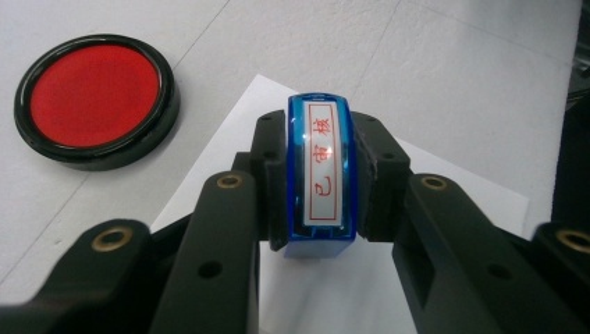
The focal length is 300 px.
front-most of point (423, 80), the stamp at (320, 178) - The stamp at (320, 178).
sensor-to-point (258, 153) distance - 0.084 metres.
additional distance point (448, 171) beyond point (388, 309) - 0.024 metres.
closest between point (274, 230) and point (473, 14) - Point (274, 230).
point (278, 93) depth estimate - 0.157 metres.
